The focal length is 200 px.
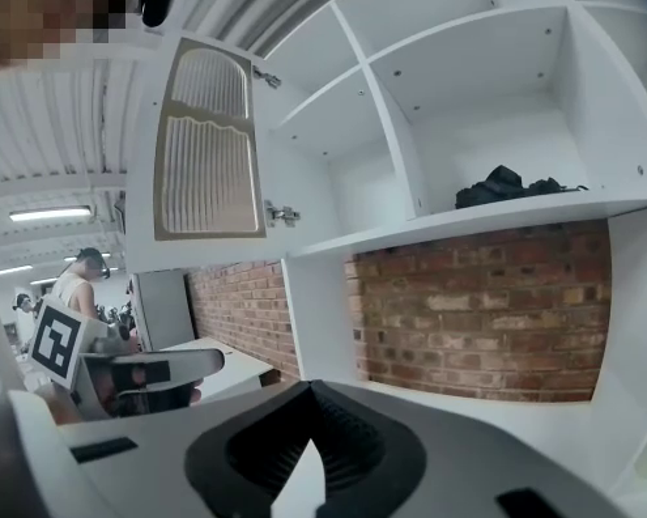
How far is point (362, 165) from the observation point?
0.564 metres

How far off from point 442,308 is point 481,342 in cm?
14.8

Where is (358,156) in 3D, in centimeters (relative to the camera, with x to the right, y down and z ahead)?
(10.8, -31.0, 57.0)

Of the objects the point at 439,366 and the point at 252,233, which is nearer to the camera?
the point at 252,233

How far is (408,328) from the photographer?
0.573 m

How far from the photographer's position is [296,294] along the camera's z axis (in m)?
0.453

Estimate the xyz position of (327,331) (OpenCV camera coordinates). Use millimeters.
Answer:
(12, 199, 521)

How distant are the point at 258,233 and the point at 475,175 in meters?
0.498

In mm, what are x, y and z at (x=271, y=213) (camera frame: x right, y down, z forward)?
(-114, -101, 426)

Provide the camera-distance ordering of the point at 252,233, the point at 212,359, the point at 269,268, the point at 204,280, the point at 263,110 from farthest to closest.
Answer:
the point at 204,280 → the point at 269,268 → the point at 263,110 → the point at 252,233 → the point at 212,359

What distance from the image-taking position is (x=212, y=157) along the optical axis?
1.120ft

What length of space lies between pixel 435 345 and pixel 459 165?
490mm

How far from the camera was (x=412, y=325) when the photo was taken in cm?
56.4

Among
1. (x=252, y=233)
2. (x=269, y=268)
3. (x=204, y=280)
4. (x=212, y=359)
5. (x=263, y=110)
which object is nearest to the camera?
(x=212, y=359)

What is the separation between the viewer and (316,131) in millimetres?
476

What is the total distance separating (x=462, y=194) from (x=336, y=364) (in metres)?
0.536

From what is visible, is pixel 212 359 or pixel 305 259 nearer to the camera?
pixel 212 359

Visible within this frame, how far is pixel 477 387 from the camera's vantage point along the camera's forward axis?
42.7 centimetres

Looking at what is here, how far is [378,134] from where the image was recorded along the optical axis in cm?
50.7

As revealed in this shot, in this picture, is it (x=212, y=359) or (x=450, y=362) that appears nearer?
(x=212, y=359)

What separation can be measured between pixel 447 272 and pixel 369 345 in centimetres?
36.4

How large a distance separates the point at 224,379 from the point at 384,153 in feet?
4.036

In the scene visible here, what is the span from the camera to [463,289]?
0.474 meters
